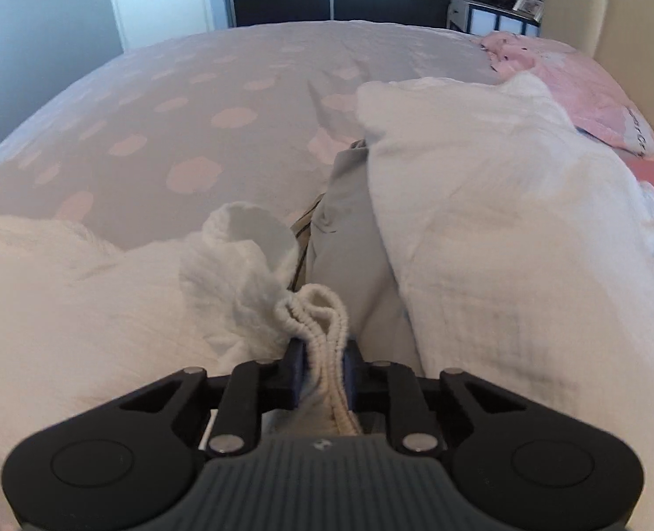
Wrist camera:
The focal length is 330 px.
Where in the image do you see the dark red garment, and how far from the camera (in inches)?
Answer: No dark red garment visible.
quick q: the spot at column 182, row 225 farther from cam than the grey garment? (Y/N)
Answer: Y.
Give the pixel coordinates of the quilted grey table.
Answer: No quilted grey table in this image.
